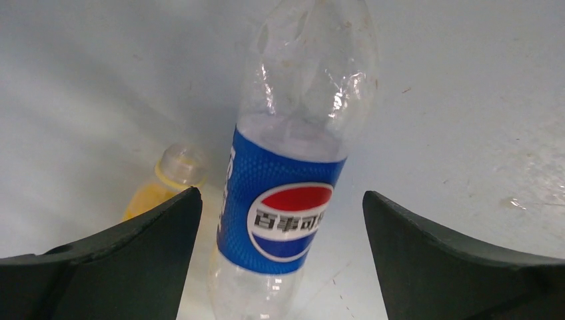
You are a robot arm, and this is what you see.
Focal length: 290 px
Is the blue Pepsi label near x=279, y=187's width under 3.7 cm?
no
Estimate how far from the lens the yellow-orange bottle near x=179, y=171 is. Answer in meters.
~0.171 m
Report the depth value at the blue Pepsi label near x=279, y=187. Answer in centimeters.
~13.8 cm
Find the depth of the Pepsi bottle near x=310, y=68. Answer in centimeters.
~13.7 cm
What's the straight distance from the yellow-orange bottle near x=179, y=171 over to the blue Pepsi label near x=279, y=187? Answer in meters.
~0.069 m
